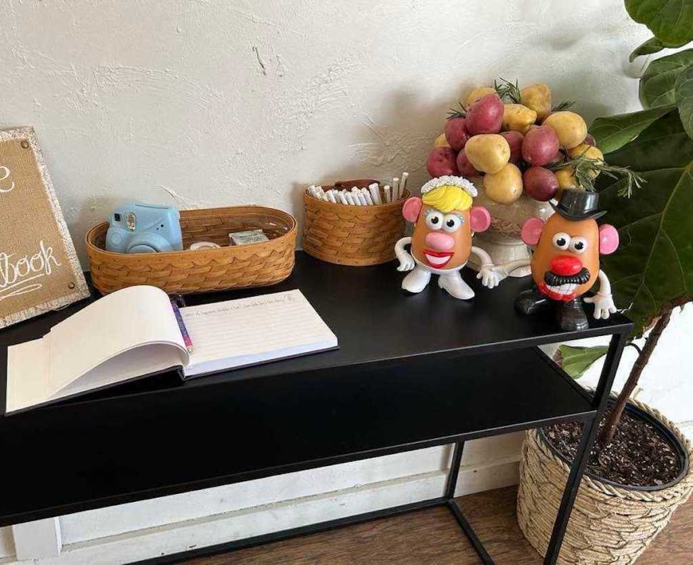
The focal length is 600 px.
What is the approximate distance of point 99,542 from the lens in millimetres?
1312

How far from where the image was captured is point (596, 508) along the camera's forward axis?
1.28m

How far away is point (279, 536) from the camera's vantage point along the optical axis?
1.43 m

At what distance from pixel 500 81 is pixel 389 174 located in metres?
0.28

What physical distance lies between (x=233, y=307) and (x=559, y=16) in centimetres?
83

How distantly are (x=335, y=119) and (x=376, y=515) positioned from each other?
0.98m

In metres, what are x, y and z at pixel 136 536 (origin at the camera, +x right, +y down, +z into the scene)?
(-0.47, 0.57, 1.33)

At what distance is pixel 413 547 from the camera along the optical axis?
1451mm

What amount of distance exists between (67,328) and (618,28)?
1140 millimetres

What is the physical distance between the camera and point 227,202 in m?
1.10

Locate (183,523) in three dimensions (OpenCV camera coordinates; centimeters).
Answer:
(-37, 55, 137)

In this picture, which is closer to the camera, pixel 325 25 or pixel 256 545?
pixel 325 25

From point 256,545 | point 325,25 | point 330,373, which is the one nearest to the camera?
point 330,373

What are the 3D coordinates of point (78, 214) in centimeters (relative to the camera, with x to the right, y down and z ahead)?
(-46, -12, 103)

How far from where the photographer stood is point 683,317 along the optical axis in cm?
158

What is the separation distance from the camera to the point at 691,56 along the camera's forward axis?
1127 mm

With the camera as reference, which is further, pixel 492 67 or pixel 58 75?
pixel 492 67

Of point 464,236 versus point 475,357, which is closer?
point 464,236

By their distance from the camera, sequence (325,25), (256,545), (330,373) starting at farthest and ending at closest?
(256,545)
(325,25)
(330,373)

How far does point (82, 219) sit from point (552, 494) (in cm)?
114

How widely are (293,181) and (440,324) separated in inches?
15.9

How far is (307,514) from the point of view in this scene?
146 cm

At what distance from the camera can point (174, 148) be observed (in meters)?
1.03
